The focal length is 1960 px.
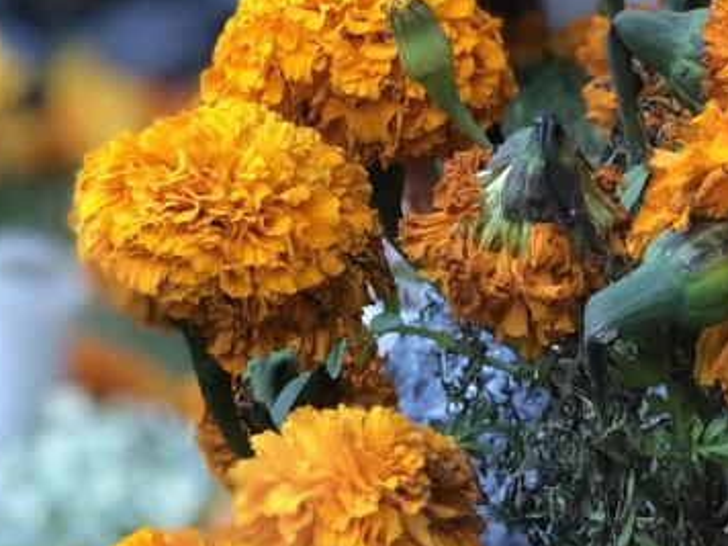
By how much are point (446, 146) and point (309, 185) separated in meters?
0.11

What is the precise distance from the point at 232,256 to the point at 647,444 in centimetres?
19

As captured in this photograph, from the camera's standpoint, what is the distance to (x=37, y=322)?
112 inches

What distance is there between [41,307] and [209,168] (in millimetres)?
2107

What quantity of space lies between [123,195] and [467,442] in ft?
0.67

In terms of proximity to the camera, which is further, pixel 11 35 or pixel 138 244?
pixel 11 35

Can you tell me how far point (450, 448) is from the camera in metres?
0.78

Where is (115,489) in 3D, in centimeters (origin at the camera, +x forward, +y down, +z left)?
(253, 28, 32)

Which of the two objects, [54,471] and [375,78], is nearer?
[375,78]

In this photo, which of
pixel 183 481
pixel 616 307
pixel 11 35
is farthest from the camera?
pixel 11 35

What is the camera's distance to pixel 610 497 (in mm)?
840

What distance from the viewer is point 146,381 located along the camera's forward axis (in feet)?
10.2

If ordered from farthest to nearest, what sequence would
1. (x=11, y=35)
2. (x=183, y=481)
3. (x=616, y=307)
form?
(x=11, y=35) → (x=183, y=481) → (x=616, y=307)

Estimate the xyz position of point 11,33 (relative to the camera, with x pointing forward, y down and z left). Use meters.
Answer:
(4.55, -0.56, 0.82)

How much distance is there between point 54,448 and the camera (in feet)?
8.63

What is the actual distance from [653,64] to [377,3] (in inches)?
4.7

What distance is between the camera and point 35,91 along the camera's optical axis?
4467 mm

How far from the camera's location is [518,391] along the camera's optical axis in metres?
1.02

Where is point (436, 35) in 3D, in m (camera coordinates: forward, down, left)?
(0.80, -0.10, -0.03)

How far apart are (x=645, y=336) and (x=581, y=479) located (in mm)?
117

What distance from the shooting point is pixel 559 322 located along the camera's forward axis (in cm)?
77

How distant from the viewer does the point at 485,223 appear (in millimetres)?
772
